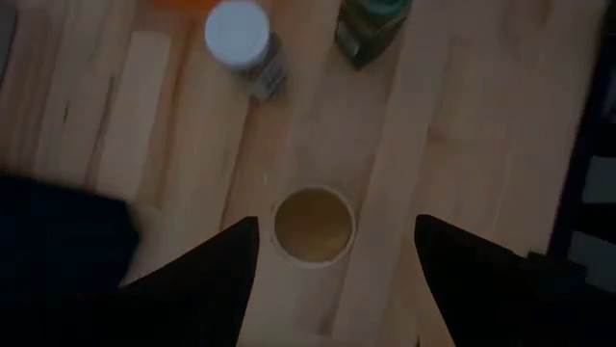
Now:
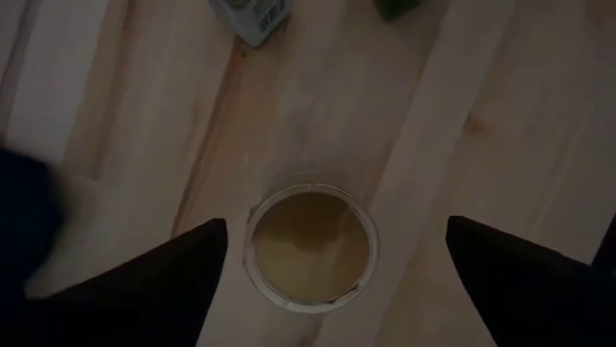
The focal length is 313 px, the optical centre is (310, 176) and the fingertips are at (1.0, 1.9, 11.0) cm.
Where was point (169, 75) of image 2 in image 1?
[206, 129]
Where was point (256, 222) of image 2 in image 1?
[276, 213]
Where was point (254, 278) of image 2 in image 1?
[279, 250]
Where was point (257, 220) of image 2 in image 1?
[277, 212]
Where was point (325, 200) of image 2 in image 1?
[319, 195]
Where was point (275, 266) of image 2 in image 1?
[292, 240]
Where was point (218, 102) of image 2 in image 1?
[241, 143]
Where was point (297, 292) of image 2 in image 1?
[307, 255]
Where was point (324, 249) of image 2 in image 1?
[324, 226]
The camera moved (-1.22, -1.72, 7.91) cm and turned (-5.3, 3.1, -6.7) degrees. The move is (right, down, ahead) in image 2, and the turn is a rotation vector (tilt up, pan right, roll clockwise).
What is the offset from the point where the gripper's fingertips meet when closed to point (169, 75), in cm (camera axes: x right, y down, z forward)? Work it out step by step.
In image 1: (206, 129)
Lens distortion: small
With the camera's turn undone = (206, 129) rotated by (5.3, -3.1, 6.7) degrees = (193, 84)
Parallax in x = 193 − 169 = 24 px
Pixels from centre = 193 − 310 = -117 px
Depth = (focal length × move right − pixels from centre × move ahead) ÷ parallax = (313 × (-1.22) − (-117) × 7.91) ÷ 24 = (-381.86 − (-925.47)) ÷ 24 = 543.61 ÷ 24 = 22.7 cm
Right of the camera = (x − centre x) × depth ÷ focal length = (169 − 310) × 22.7 ÷ 313 = -10.2 cm
Down from the camera = (y − centre y) × depth ÷ focal length = (75 − 176) × 22.7 ÷ 313 = -7.3 cm
Offset = (right, down, depth) − fingertips = (-10.2, -7.3, 22.7) − (1.0, 1.9, 11.0) = (-11.2, -9.2, 11.7) cm
Would the fingertips close on that exact spot? no
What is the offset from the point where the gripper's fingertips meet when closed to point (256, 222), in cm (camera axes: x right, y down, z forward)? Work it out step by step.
In image 1: (276, 213)
Lens distortion: small
With the camera's turn undone = (276, 213) rotated by (5.3, -3.1, 6.7) degrees = (257, 179)
Parallax in y = 179 − 222 = -43 px
Pixels from centre = 179 − 176 = 3 px
Depth = (focal length × move down − pixels from centre × move ahead) ÷ parallax = (313 × (-1.72) − 3 × 7.91) ÷ (-43) = (-538.36 − 23.73) ÷ (-43) = -562.09 ÷ (-43) = 13.1 cm
Right of the camera = (x − centre x) × depth ÷ focal length = (256 − 310) × 13.1 ÷ 313 = -2.3 cm
Down from the camera = (y − centre y) × depth ÷ focal length = (222 − 176) × 13.1 ÷ 313 = 1.9 cm
Offset = (right, down, depth) − fingertips = (-2.3, 1.9, 13.1) − (1.0, 1.9, 11.0) = (-3.3, 0.0, 2.1) cm
Would the fingertips close on that exact spot? no
